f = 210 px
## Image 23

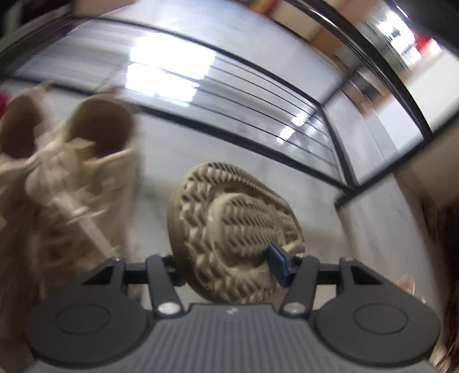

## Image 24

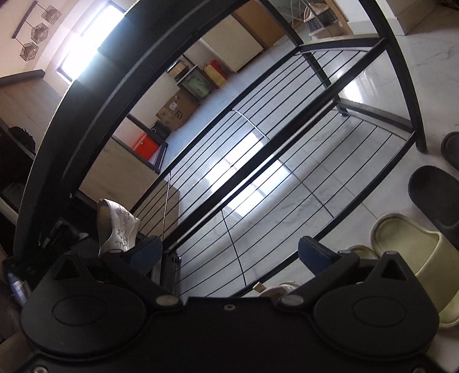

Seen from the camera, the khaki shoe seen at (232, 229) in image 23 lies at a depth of 0.125 metres.
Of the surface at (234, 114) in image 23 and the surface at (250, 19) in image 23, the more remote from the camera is the surface at (250, 19) in image 23.
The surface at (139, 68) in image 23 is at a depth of 0.339 metres.
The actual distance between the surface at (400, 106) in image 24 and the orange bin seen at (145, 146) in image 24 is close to 2.835 metres.
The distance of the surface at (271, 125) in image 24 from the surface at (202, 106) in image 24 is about 1.819 metres.
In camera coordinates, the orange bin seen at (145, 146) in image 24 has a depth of 2.715 metres.
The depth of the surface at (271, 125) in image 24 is 0.869 metres.
